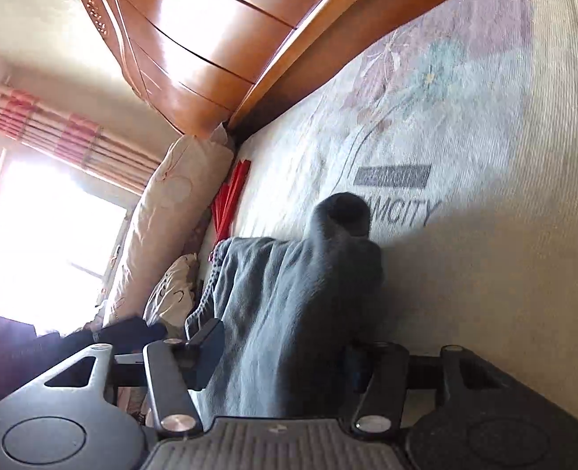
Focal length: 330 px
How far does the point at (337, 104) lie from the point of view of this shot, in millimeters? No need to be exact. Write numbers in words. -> three hundred twenty-seven millimetres
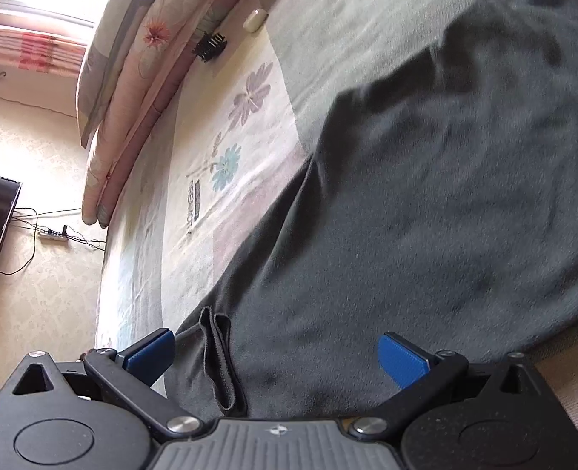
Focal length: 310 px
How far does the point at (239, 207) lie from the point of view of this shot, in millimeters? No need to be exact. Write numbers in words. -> three hundred forty-seven millimetres
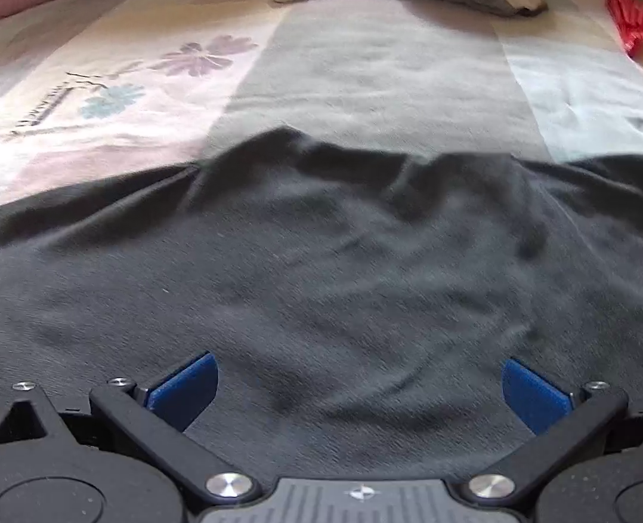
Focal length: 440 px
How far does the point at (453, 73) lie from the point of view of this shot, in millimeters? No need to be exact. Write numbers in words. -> three hundred forty-nine millimetres
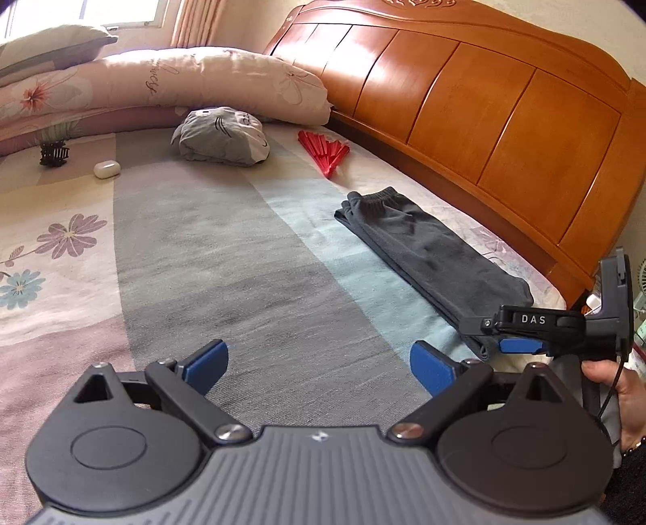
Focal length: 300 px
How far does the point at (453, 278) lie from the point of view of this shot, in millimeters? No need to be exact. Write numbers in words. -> three hundred ninety-two millimetres
